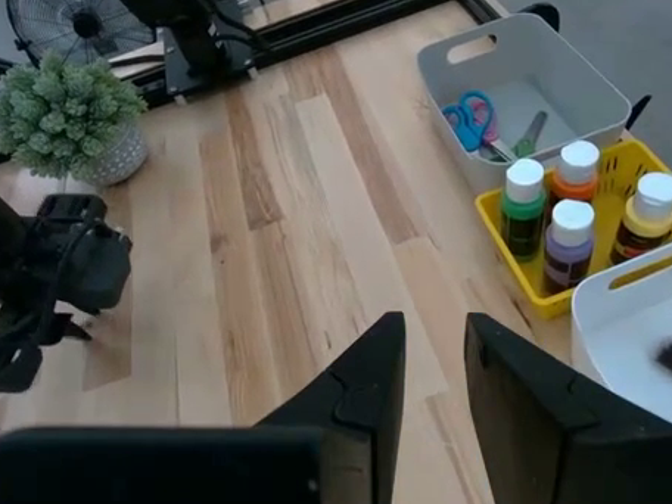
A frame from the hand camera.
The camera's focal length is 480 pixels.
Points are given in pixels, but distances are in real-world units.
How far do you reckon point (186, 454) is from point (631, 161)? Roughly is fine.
Best guess: 0.45 m.
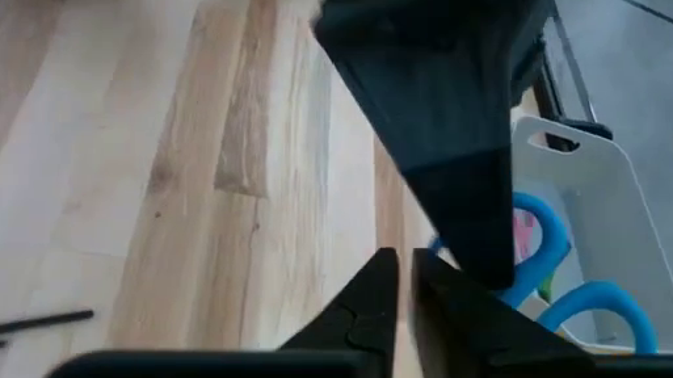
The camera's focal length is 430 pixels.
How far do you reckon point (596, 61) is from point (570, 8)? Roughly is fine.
Best guess: 0.43 m.
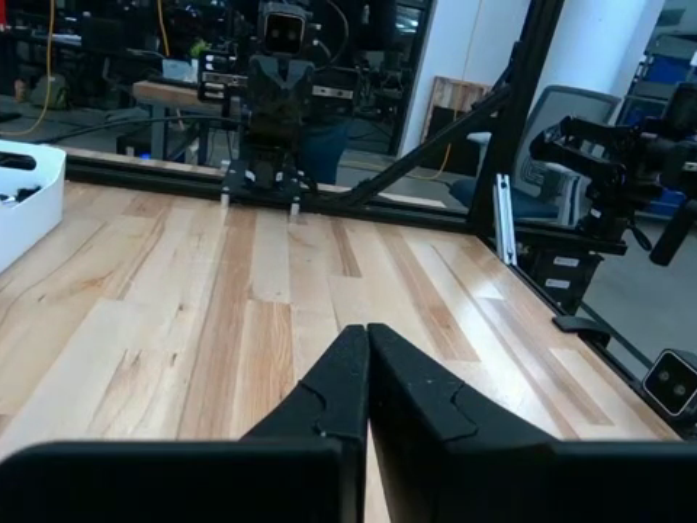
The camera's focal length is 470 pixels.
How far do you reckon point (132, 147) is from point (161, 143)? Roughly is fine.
Best guess: 0.55 m.
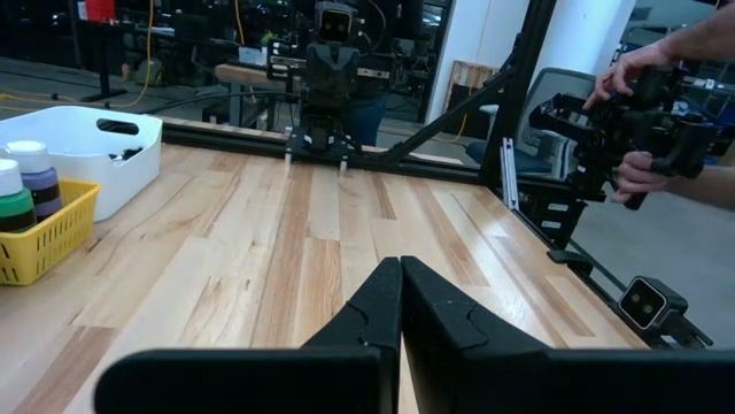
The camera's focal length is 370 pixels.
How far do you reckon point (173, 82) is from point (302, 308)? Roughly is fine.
Best guess: 4.82 m.
